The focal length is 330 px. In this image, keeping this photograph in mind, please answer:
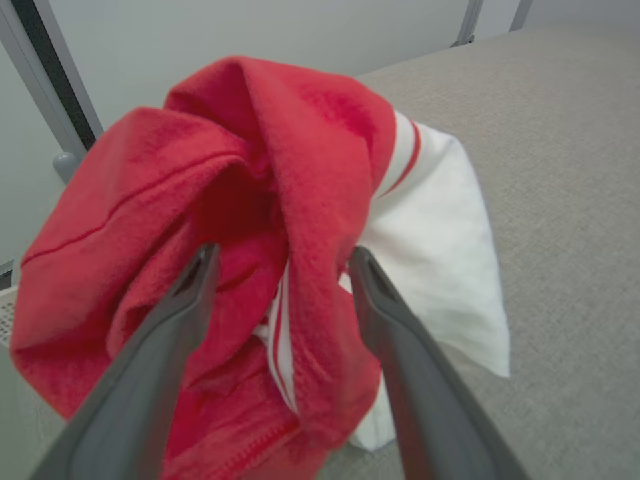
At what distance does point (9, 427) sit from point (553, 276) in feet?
2.345

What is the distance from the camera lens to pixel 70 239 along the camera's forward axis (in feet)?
0.298

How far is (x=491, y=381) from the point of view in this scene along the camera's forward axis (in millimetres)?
171

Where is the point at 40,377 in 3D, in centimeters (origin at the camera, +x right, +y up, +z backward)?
(-9.6, -4.8, -10.0)

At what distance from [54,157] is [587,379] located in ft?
2.322

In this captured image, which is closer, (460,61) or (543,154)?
(543,154)

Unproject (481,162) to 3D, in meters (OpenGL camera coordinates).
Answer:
(0.136, 0.066, -0.289)

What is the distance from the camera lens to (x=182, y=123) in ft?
0.304

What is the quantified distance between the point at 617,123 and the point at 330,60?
0.587 metres

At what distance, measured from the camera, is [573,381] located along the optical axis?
17.5cm

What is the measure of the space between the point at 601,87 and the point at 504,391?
429 millimetres

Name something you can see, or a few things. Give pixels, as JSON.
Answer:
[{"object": "clothing", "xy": [263, 200]}]

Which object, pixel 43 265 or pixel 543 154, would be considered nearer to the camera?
pixel 43 265

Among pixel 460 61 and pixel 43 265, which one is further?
pixel 460 61

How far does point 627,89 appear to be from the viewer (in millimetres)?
409

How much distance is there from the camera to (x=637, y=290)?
21.5 cm

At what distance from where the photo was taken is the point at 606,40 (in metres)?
0.543

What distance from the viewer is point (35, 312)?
91 millimetres
